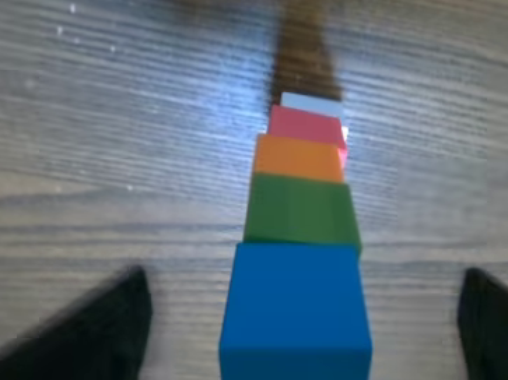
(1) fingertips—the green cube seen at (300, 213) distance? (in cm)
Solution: ~2.6 centimeters
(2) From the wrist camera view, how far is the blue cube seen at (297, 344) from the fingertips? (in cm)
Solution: ~1.2 centimeters
